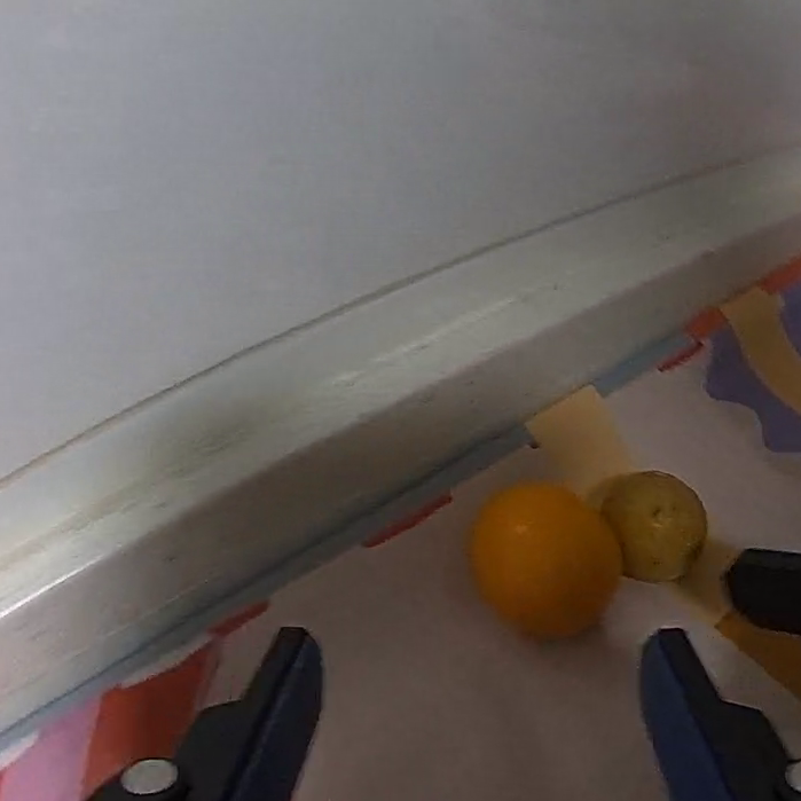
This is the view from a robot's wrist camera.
- How wide do my fingers need to spread to hold the orange (m)? Return JSON.
- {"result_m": 0.04}
- Distance of the orange from the lens (m)? Return JSON.
- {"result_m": 0.15}
